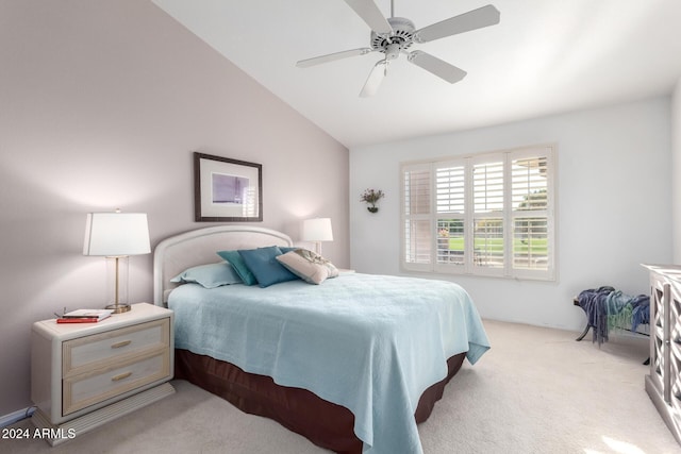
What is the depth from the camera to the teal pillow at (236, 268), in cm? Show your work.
Edge pixels: (225, 250), (255, 284)
Actual size parallel to the image plane ≈ 39.4 cm
Apparent size = √((255 - 225)² + (284 - 250)²) = 45 px
Focal length ≈ 350 px
Depth = focal length · actual size / apparent size = 350 · 39.4 / 45 = 306.4 cm
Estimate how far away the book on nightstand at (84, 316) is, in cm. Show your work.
Edge pixels: (58, 316), (110, 316)
Actual size parallel to the image plane ≈ 33.6 cm
Apparent size = 110 - 58 = 52 px
Depth = focal length · actual size / apparent size = 350 · 33.6 / 52 = 226.2 cm
